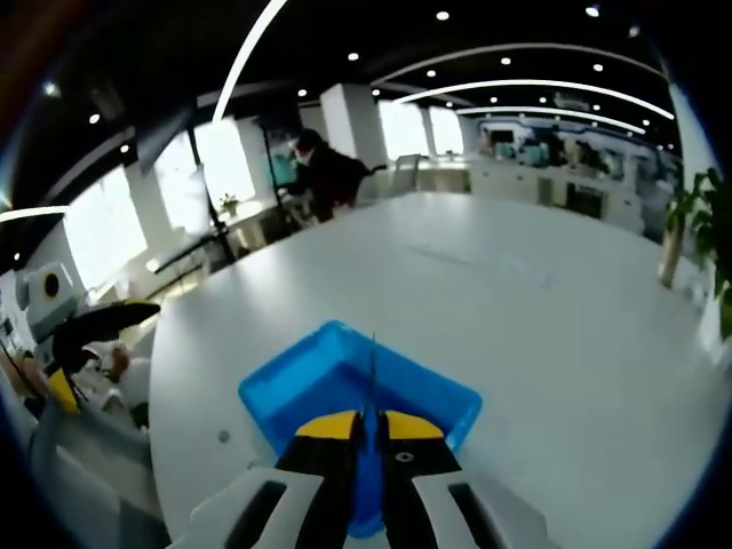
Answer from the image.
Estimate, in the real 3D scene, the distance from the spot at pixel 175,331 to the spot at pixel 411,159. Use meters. 1.758 m
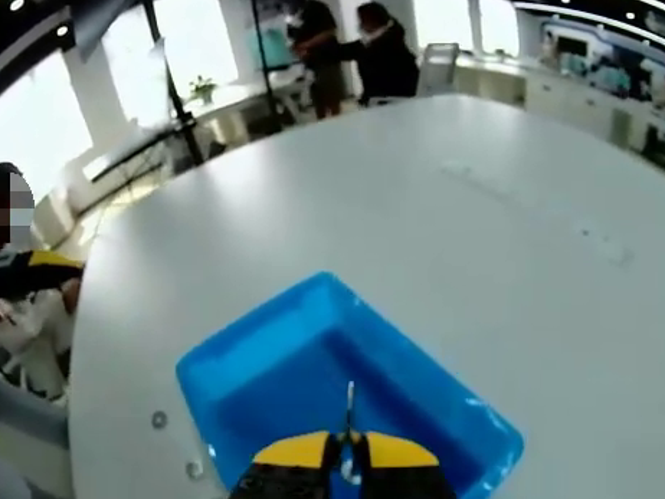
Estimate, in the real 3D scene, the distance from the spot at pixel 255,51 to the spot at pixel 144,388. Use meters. 1.996 m
